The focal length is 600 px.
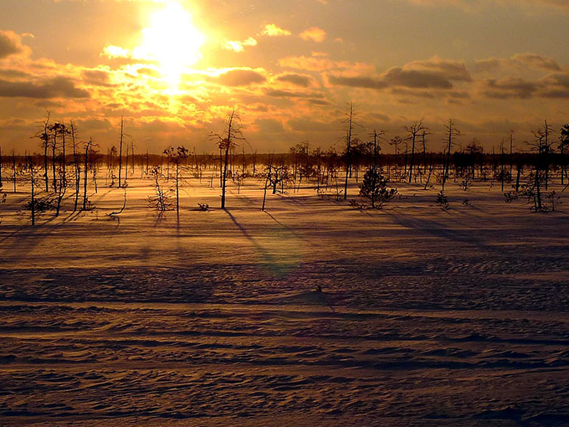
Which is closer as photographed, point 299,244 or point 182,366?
point 182,366

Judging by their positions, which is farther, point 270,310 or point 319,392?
point 270,310

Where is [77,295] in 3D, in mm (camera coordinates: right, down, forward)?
(-4028, 1601, 11464)

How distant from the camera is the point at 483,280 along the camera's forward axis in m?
13.5

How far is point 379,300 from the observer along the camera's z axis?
11413 mm

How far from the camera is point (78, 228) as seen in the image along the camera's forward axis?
21.9 m

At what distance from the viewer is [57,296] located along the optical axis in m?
11.4

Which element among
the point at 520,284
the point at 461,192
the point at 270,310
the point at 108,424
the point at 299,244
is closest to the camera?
the point at 108,424

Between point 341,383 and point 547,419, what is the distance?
2157 millimetres

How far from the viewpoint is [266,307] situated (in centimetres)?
1086

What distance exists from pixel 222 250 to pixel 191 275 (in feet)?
11.8

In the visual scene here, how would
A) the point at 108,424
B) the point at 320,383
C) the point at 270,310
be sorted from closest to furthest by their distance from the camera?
the point at 108,424, the point at 320,383, the point at 270,310

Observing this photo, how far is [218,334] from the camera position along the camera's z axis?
9.15m

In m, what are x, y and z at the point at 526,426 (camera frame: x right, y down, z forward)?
(2.37, 2.09, 6.27)

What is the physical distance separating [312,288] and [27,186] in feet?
154

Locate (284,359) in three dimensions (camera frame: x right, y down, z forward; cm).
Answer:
(-1, 192, 807)

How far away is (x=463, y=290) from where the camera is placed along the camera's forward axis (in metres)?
12.5

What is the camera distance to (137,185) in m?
53.1

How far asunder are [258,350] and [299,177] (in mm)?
51978

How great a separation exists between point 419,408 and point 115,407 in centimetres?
324

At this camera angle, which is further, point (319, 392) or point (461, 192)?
point (461, 192)

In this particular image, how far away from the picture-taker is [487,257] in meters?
16.3

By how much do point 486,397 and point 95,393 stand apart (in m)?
4.35
